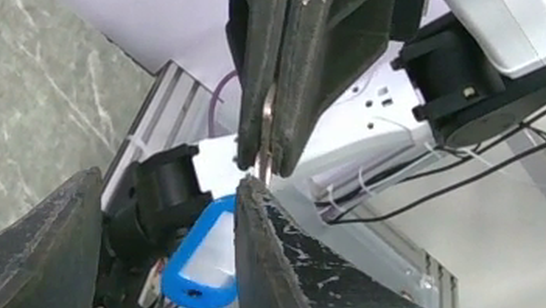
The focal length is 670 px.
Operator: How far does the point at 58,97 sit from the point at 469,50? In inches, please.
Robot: 17.0
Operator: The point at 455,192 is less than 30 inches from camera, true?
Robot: no
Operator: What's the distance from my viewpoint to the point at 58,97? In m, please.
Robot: 0.720
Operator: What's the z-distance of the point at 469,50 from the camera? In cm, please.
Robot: 52.9
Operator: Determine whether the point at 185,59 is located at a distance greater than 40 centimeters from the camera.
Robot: yes
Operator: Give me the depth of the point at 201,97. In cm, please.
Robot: 89.0
